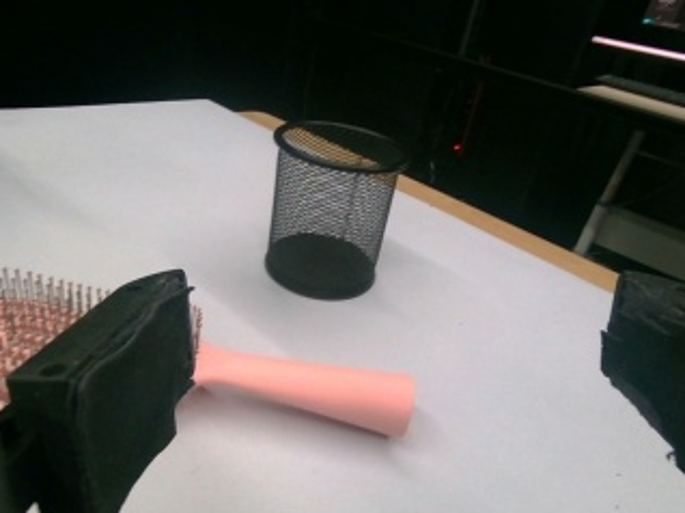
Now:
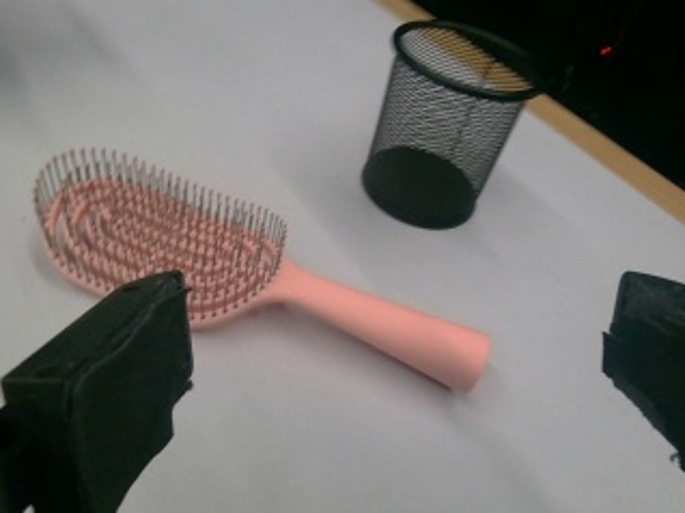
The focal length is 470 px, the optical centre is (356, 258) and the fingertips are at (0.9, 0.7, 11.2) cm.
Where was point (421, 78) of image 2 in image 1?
[305, 164]
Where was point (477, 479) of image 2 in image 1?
out of view
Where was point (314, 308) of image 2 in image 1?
[241, 383]
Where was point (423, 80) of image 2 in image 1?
[307, 165]
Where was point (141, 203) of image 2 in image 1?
[40, 316]
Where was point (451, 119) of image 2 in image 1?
[337, 198]
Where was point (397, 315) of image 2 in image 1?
[323, 374]
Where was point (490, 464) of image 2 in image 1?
[439, 500]
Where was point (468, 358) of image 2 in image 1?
[398, 402]
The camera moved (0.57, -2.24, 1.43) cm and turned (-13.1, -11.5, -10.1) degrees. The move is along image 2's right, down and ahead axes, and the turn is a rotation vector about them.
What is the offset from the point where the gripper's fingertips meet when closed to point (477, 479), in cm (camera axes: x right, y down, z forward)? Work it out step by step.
In image 1: out of view, so can't triangulate
Estimated depth: about 19.7 cm
Right of the camera = (x - centre x) * depth / focal length = (477 - 356) * 19.7 / 470 = 5.1 cm
Down from the camera = (y - centre y) * depth / focal length = (479 - 258) * 19.7 / 470 = 9.3 cm
From the fingertips = (right, down, depth) - fingertips = (5.1, 9.3, 19.7) - (0.9, 0.7, 11.2) = (4.2, 8.6, 8.5) cm
Is that point where the fingertips would close? no
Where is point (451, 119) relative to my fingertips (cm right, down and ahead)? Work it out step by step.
In image 1: (337, 198)
Lens distortion: small
Without the rotation = (337, 198) rotated by (13.1, 11.5, 10.1) degrees = (455, 88)
Disparity in y = 88 - 119 = -31 px
Pixels from centre = 88 - 258 = -170 px
Depth = (focal length * move down - pixels from centre * move ahead) / disparity = (470 * (-2.24) - (-170) * 1.43) / (-31) = (-1052.8 - (-243.1)) / (-31) = -809.7 / (-31) = 26.1 cm
Right of the camera = (x - centre x) * depth / focal length = (451 - 356) * 26.1 / 470 = 5.3 cm
Down from the camera = (y - centre y) * depth / focal length = (119 - 258) * 26.1 / 470 = -7.7 cm
From the fingertips = (right, down, depth) - fingertips = (5.3, -7.7, 26.1) - (0.9, 0.7, 11.2) = (4.4, -8.4, 14.9) cm
Is that point where the fingertips would close? no
